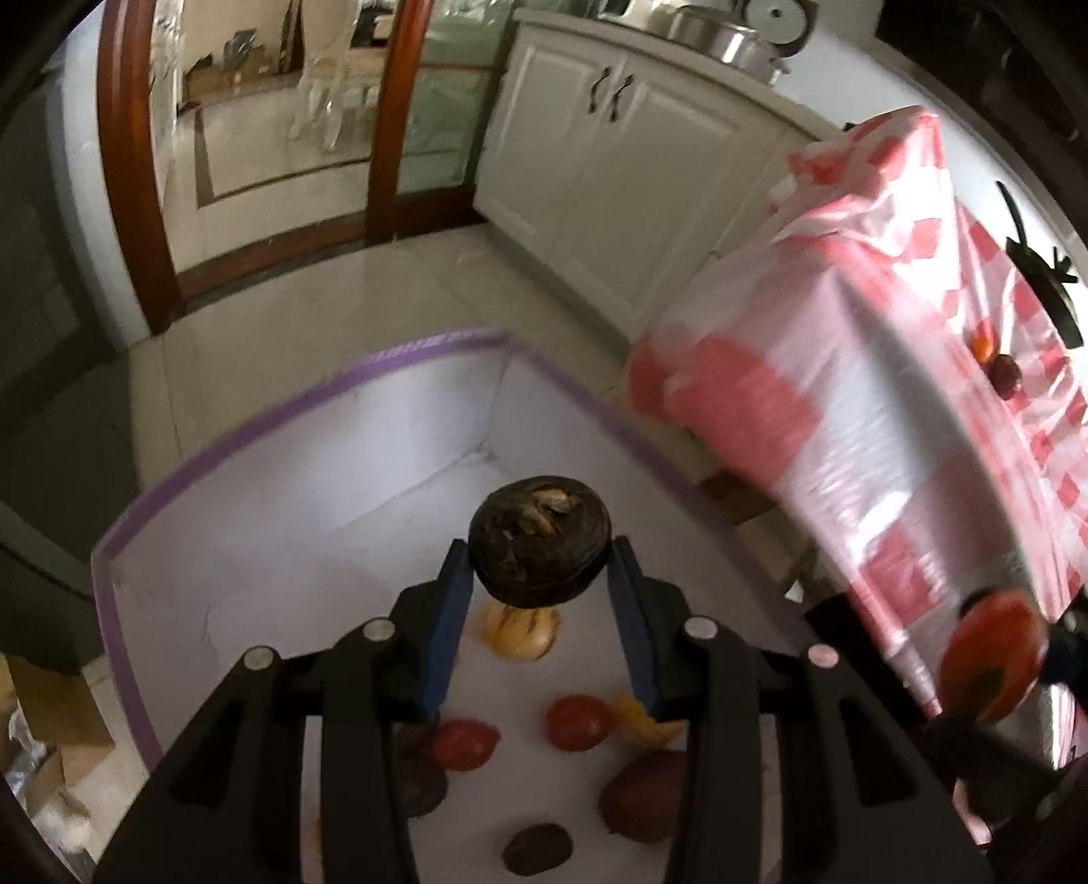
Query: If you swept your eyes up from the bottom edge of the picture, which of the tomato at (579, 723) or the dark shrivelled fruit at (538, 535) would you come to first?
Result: The tomato.
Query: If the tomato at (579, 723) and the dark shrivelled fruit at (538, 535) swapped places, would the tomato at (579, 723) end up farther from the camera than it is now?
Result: No.
